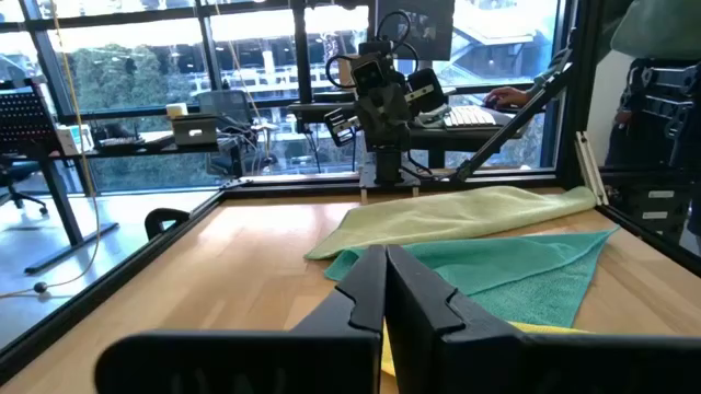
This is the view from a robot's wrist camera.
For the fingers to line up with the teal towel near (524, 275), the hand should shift 19.4 cm right.
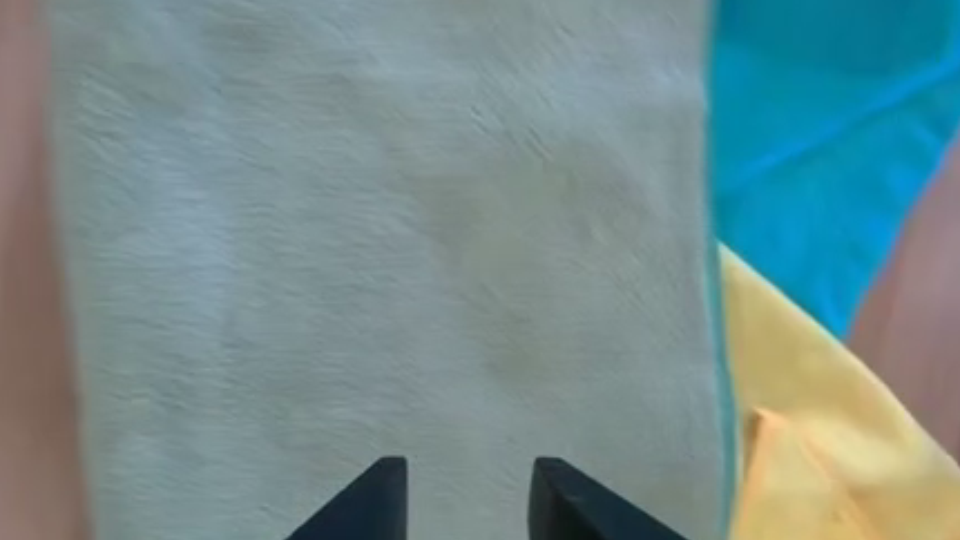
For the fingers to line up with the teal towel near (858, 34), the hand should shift 17.4 cm right.
